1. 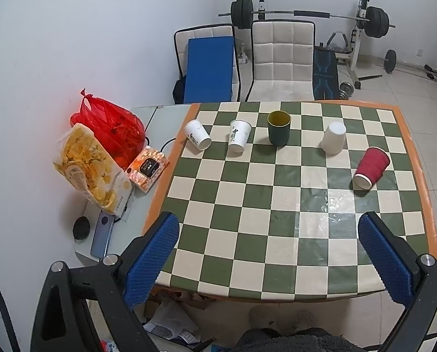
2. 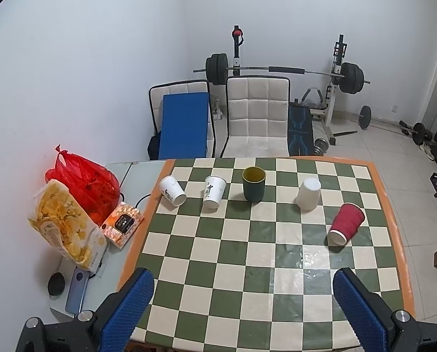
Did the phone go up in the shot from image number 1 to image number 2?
no
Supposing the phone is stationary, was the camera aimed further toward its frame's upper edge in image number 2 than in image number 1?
yes
